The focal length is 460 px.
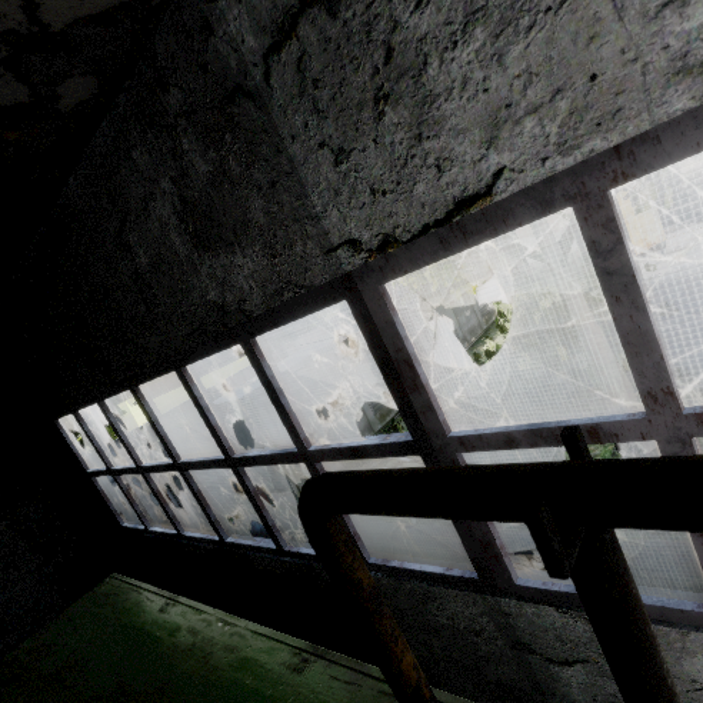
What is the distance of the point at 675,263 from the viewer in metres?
17.6

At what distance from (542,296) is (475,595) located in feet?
67.9

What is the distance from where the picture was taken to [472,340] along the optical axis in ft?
66.9

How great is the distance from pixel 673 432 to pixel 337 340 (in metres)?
12.9

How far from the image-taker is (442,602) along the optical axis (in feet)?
11.8

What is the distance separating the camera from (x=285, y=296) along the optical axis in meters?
3.22

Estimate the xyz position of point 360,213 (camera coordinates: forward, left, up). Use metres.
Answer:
(2.53, -0.06, 0.77)

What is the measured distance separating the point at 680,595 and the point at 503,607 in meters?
1.17

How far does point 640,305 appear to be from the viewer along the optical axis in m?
1.87

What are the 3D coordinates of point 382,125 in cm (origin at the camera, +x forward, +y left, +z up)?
(223, -16, 111)

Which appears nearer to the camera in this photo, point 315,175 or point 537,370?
point 315,175

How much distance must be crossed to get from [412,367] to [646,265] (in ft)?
64.6

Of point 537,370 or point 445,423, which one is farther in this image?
point 537,370

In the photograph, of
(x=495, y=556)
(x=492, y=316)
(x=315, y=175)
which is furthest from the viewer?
(x=492, y=316)

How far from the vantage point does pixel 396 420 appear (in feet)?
51.3

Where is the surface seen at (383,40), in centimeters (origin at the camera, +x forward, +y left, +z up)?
(206, -15, 141)

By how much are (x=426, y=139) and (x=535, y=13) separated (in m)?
0.63

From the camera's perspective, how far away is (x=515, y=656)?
10.9ft

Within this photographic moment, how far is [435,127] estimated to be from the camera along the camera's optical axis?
6.81ft

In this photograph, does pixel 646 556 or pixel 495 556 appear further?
pixel 646 556

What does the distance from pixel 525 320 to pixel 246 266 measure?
17242 millimetres

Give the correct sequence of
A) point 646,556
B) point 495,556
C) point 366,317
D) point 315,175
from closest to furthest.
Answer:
point 315,175, point 366,317, point 495,556, point 646,556

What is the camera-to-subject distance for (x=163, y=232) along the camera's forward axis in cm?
380
